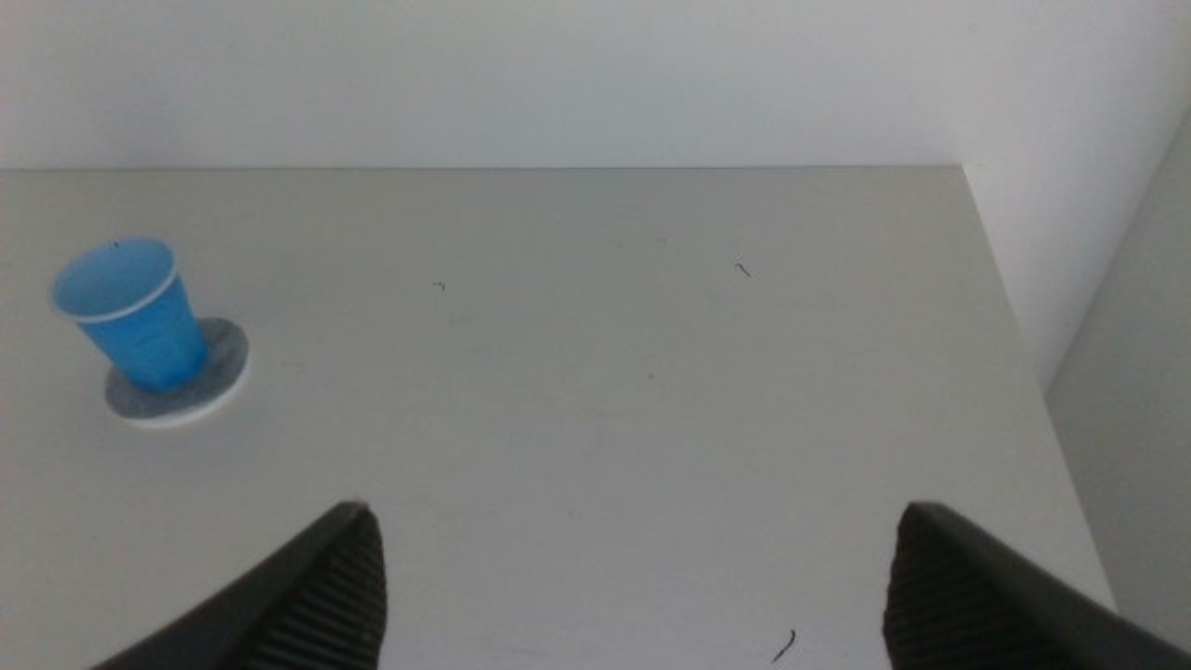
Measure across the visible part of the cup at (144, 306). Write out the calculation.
True size ~ 6.3 cm
Edge pixels: (103, 350), (177, 272)
Size in pixels = sqrt((177 - 103)**2 + (350 - 272)**2) = 108 px
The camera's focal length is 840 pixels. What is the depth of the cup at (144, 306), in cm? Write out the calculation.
Distance from the camera = focal length * true size / size in pixels = 840 * 6.3 / 108 = 49.0 cm
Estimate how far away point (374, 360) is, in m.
0.54
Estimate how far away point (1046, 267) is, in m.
0.69
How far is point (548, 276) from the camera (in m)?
0.58
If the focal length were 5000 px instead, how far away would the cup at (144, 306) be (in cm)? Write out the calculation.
Distance from the camera = focal length * true size / size in pixels = 5000 * 6.3 / 108 = 291.7 cm
